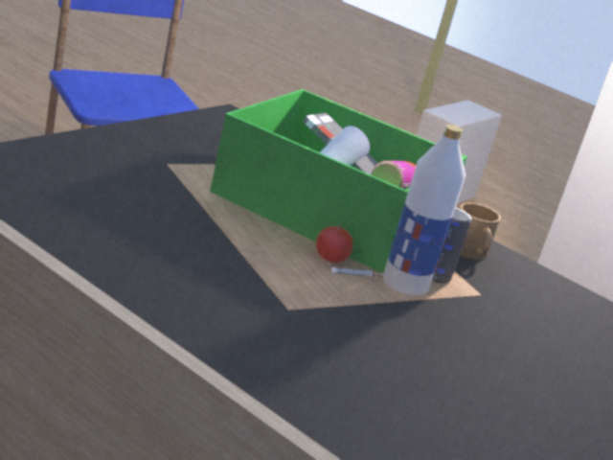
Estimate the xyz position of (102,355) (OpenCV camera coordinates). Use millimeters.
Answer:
(-230, 141, 1142)

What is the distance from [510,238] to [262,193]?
2.398 metres

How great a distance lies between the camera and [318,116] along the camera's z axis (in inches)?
81.41

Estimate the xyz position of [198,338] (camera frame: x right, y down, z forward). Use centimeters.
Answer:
(-16.5, 16.6, 155.3)

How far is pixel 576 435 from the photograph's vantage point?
61.15 inches

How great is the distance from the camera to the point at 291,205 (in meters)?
1.950

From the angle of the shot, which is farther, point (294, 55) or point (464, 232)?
point (294, 55)

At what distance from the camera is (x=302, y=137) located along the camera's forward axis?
224.3 centimetres

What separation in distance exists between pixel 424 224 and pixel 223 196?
45.0cm

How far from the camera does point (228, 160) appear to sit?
1.995m

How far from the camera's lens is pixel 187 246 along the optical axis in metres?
1.810

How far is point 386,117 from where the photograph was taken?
5228 mm

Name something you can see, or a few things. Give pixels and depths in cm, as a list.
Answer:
- can (452,247): 187.3 cm
- pencil (353,272): 185.2 cm

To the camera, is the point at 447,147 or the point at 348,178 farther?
the point at 348,178

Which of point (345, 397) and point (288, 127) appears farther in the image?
point (288, 127)

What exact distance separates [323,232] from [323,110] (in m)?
0.423

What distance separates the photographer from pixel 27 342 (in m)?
1.228

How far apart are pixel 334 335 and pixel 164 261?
0.327 metres
